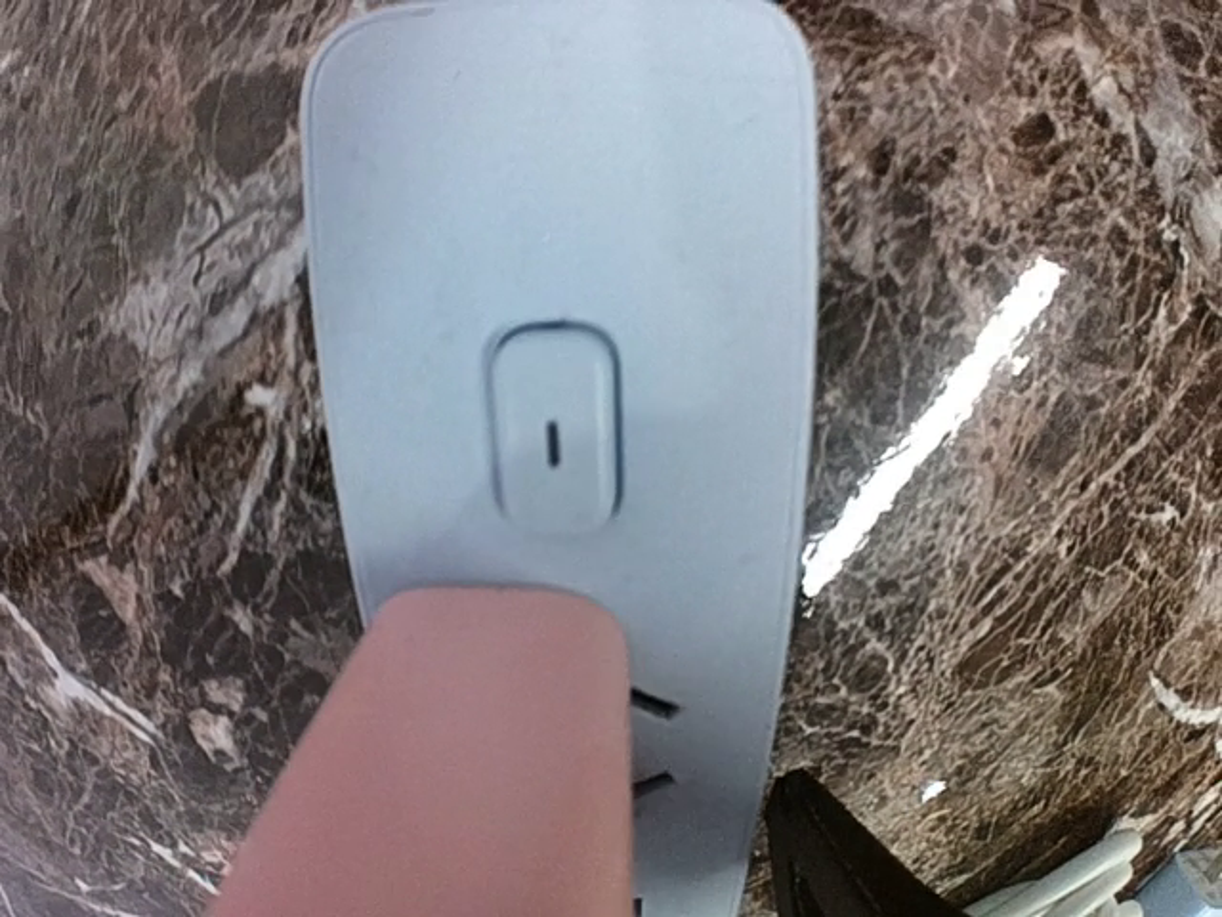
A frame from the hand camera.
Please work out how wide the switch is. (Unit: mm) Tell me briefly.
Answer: The physical width of the switch comes out to 10 millimeters.
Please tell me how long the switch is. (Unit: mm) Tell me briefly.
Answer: Along its longest axis, the switch measures 18 millimeters.
